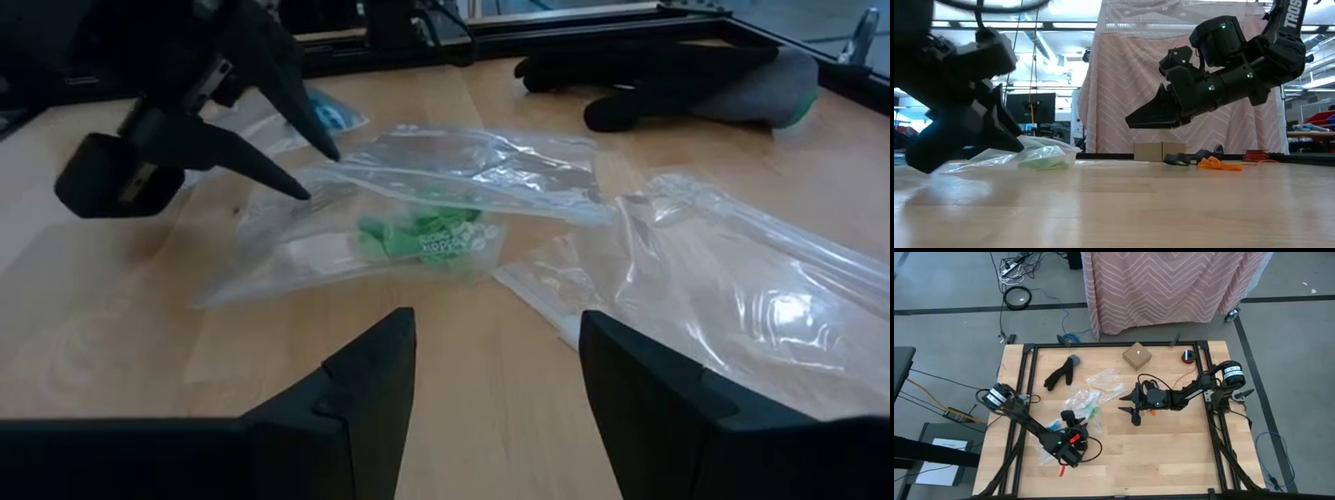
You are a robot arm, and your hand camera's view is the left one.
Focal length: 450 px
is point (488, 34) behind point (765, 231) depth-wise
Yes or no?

Yes

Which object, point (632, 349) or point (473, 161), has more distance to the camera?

Point (473, 161)

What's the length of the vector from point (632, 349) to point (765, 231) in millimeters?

219 mm

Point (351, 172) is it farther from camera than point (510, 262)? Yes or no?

Yes

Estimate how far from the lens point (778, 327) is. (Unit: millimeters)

196 mm

